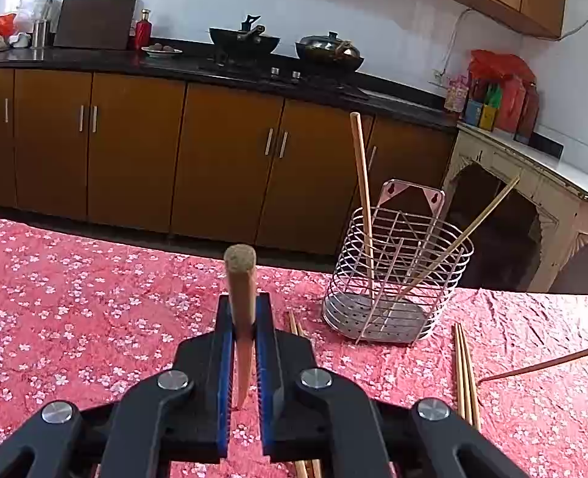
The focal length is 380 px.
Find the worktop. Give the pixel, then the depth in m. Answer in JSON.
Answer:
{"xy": [3, 322], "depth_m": 0.289}

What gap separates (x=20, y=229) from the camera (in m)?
0.415

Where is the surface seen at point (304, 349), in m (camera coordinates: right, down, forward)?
(0.003, 0.029, 0.097)

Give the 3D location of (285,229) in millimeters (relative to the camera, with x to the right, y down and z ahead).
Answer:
(-38, -42, 1684)

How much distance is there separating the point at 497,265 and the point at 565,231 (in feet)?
1.624

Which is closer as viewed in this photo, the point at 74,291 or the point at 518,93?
the point at 74,291

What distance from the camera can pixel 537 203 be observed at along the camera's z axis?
1.022 m

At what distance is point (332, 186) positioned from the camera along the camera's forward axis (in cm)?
160.7

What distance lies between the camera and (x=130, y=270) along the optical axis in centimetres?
42.6

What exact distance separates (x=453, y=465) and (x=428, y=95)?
2.292 metres

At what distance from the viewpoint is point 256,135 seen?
143.8 centimetres

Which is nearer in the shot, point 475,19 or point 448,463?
point 448,463

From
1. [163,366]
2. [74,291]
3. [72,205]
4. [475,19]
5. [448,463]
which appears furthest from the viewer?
[475,19]

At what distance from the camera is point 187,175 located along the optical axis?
1.481 m

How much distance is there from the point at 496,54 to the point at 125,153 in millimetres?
2151

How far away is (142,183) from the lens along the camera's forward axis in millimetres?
1467

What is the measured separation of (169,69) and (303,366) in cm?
143.5

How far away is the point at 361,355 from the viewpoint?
0.405 meters
